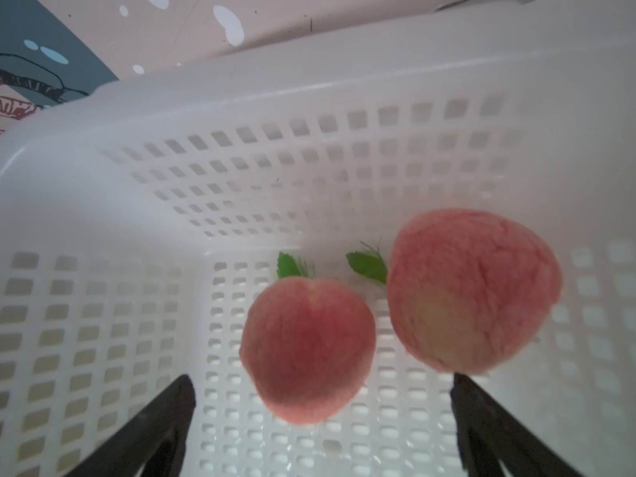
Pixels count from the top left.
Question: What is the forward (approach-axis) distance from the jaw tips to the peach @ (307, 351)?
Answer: 9 millimeters

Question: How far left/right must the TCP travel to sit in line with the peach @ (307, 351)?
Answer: left by 5 millimeters

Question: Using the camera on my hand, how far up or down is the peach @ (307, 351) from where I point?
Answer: up by 7 millimeters

